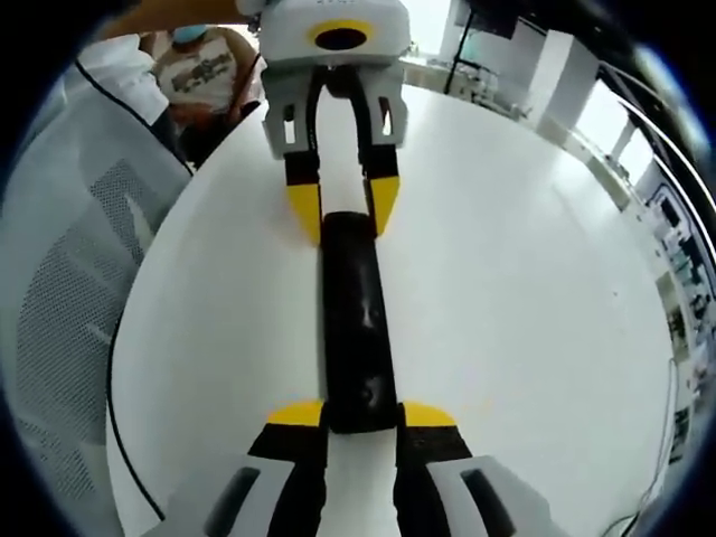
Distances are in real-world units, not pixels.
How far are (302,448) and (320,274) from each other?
12.0 cm

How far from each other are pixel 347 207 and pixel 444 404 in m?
0.174

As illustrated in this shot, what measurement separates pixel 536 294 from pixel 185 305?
0.986ft

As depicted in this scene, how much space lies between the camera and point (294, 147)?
0.126 meters

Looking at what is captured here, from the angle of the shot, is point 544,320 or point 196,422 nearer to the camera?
point 196,422

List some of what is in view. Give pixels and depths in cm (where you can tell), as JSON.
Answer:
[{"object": "table", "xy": [503, 291], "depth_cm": 17.5}, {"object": "person", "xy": [201, 73]}]

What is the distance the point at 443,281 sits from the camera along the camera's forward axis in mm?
174

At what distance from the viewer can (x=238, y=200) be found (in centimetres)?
19.7

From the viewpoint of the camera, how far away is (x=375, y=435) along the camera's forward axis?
4.66 inches

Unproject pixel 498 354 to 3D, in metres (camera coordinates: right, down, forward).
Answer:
(0.103, 0.051, 0.149)

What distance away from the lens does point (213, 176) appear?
0.709ft

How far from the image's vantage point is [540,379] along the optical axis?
0.139m

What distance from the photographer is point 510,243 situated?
0.205 meters

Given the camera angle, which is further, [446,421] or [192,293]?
[192,293]

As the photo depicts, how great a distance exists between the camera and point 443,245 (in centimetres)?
19.1

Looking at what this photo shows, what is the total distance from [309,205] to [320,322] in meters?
0.078

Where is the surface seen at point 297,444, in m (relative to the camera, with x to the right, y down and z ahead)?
(-0.022, 0.055, 0.066)
